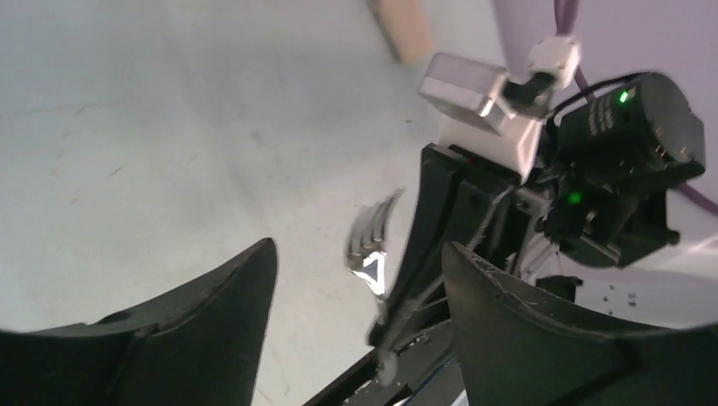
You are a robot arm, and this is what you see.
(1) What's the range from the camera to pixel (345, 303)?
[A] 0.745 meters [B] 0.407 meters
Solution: B
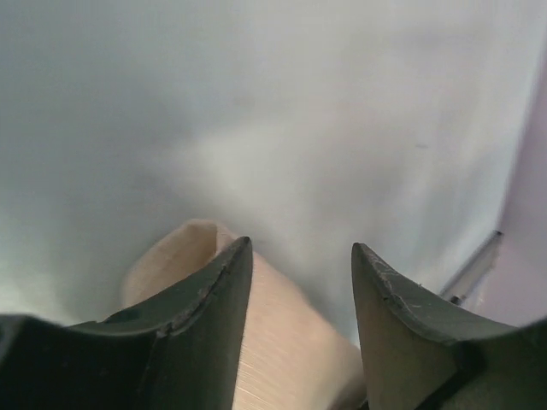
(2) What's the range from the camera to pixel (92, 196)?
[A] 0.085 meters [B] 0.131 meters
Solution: B
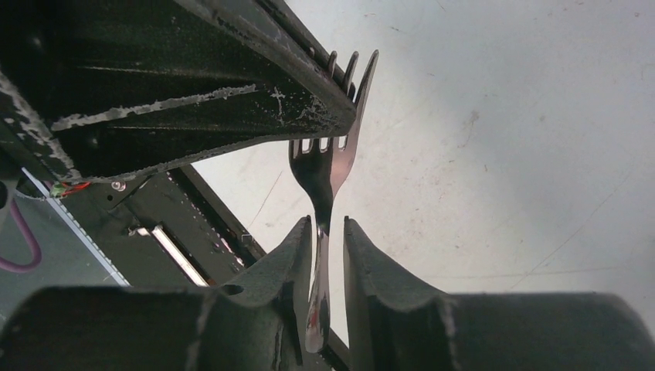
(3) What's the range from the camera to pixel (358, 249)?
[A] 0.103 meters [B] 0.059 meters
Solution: A
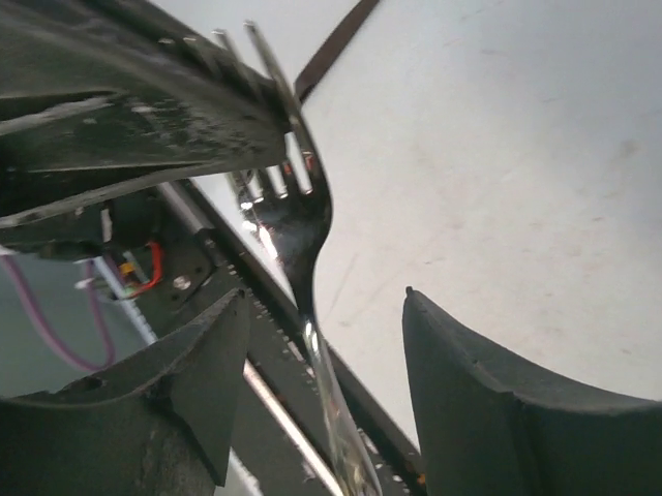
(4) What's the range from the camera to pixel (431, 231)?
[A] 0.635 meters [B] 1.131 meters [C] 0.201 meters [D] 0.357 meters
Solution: D
